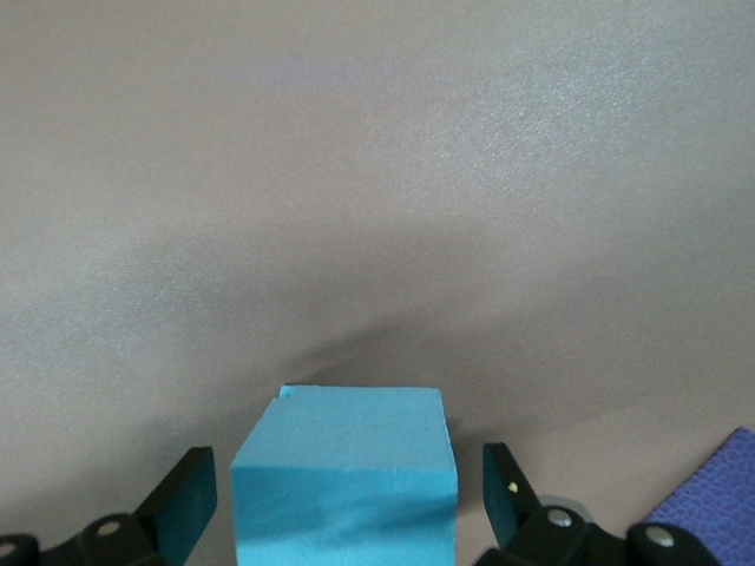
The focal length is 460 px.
Prompt: How far are the pincers' tips from the blue block at column 345, row 479 in millimeters? Reply in plain English.
Response: Close to 44 mm.

